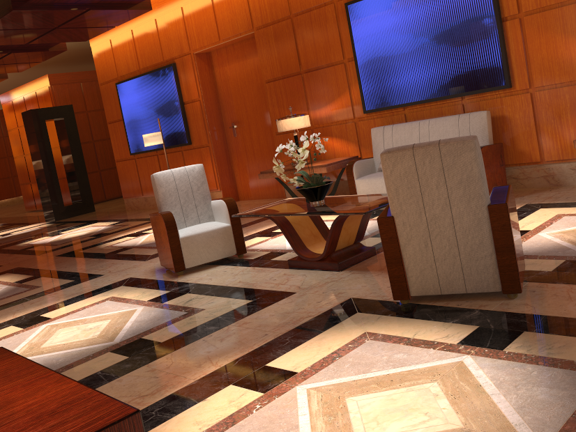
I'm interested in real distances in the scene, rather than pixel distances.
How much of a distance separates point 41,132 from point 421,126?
923 centimetres

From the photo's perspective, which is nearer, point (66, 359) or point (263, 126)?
point (66, 359)

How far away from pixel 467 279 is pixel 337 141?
5188 millimetres

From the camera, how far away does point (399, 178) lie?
353cm

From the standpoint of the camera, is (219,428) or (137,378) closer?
(219,428)

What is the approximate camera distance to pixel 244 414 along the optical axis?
276 cm

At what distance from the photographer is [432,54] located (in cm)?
720

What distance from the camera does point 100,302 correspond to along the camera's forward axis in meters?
5.31

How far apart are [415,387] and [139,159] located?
10.2m

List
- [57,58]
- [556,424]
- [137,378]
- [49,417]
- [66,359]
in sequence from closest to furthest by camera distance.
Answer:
[49,417] < [556,424] < [137,378] < [66,359] < [57,58]

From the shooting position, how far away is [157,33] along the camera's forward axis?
10.8m

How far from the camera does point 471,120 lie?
684 cm

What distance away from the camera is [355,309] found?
390 cm

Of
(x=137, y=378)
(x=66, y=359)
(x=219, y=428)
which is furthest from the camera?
(x=66, y=359)

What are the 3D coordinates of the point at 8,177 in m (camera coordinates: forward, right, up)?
(24.07, -11.02, 1.52)

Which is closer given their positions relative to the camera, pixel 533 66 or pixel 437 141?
pixel 437 141

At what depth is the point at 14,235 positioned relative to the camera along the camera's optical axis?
12.3m

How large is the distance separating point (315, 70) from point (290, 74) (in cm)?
49

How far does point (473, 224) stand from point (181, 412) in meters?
1.84

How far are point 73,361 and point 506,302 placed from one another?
263 centimetres

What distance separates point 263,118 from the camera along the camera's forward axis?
32.8 feet

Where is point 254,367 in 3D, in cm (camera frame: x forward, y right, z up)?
(327, -18, -79)

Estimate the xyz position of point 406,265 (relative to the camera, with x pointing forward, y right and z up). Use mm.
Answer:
(3710, 702, -294)
